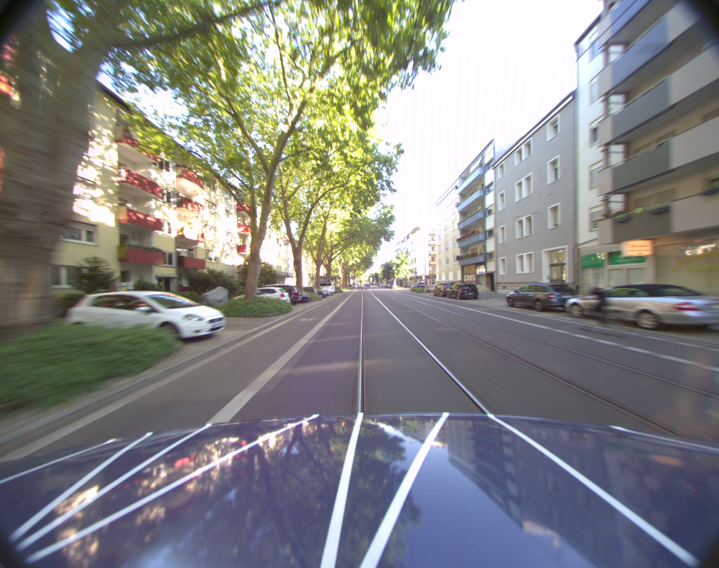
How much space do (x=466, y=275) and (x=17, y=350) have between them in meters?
39.3

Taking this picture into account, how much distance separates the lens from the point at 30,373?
12.1 feet

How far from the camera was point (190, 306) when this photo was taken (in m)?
8.30

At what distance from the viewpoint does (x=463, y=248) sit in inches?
1501

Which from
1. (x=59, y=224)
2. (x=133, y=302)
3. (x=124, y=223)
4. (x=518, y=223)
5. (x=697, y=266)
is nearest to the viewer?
(x=59, y=224)

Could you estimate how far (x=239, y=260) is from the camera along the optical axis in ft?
115

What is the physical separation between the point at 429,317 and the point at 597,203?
47.4 ft

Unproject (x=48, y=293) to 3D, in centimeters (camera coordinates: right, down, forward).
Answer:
(-575, 11, 465)

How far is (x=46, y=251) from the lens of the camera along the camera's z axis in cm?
436

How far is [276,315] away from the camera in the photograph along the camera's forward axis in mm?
13041

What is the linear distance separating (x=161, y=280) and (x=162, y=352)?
20549 mm

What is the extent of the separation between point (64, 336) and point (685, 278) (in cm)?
2228

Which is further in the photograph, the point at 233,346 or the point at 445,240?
the point at 445,240

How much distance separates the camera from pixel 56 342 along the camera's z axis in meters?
4.61

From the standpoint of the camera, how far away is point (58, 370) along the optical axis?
12.6 ft

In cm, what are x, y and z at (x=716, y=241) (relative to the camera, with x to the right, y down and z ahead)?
(1532, -196, 1090)

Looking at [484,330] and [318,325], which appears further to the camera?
[318,325]

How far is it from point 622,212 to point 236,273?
122 ft

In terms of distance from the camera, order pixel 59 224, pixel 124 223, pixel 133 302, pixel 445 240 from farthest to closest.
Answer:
pixel 445 240 > pixel 124 223 > pixel 133 302 > pixel 59 224

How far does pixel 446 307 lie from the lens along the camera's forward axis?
15.9 metres

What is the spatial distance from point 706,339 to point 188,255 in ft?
111

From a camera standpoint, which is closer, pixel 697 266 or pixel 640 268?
pixel 697 266

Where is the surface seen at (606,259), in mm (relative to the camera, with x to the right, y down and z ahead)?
(15177, -1685, 15577)
